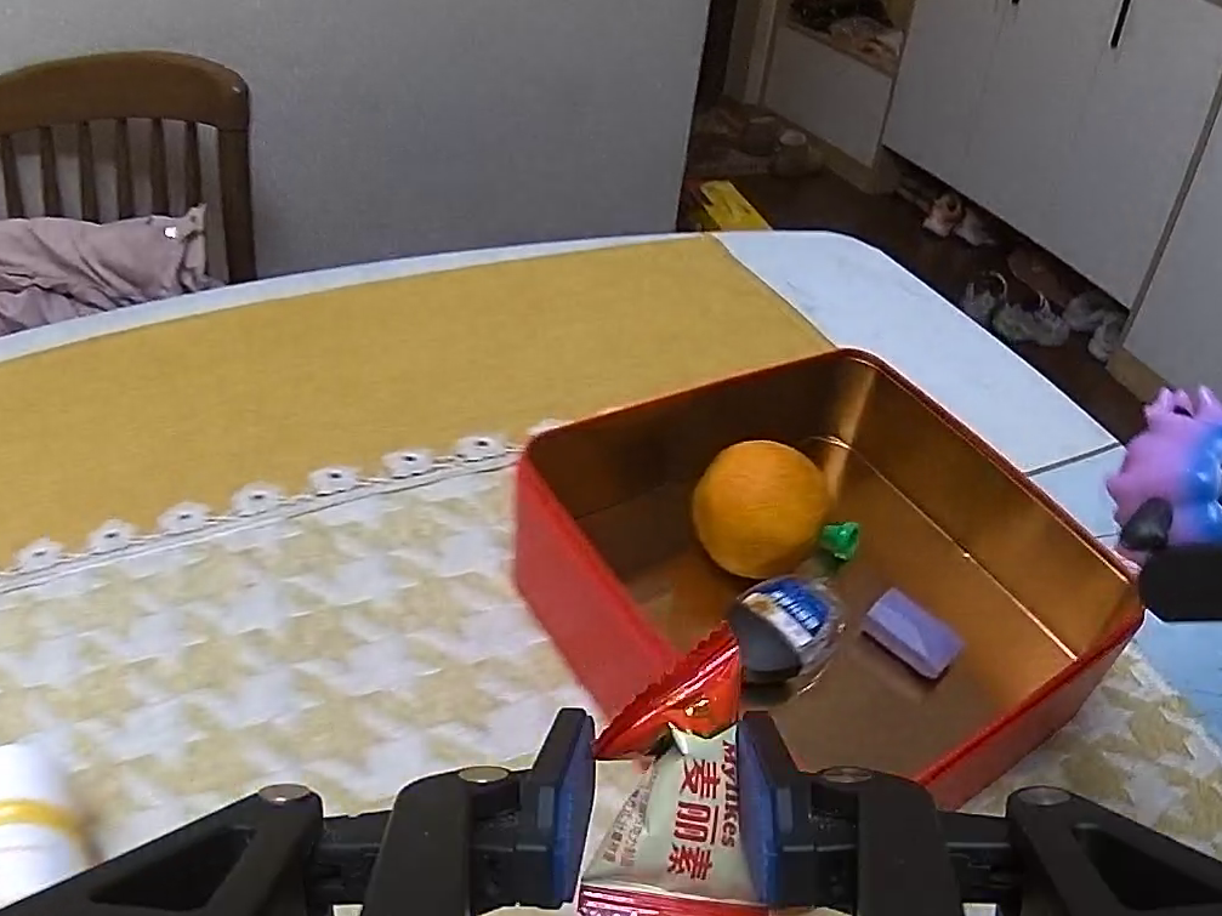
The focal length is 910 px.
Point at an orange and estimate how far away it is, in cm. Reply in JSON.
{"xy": [762, 502], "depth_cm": 33.5}
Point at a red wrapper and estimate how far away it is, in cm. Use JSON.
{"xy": [668, 864], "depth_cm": 13.7}
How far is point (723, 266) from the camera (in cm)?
57.4
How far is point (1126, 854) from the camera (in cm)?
8.3
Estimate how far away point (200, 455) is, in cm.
38.3
